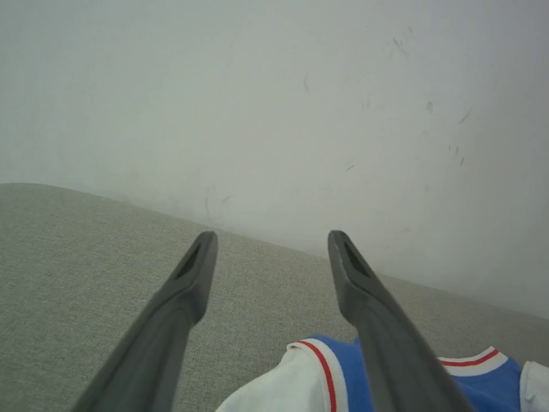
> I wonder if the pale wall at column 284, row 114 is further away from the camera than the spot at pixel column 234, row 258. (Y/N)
Y.
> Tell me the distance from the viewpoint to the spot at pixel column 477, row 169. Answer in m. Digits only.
0.478
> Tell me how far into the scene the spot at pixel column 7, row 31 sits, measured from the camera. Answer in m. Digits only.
0.438
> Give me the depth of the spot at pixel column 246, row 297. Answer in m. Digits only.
0.294
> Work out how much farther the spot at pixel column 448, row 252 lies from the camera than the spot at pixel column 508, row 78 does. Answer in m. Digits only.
0.134
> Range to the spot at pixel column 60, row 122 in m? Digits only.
0.498
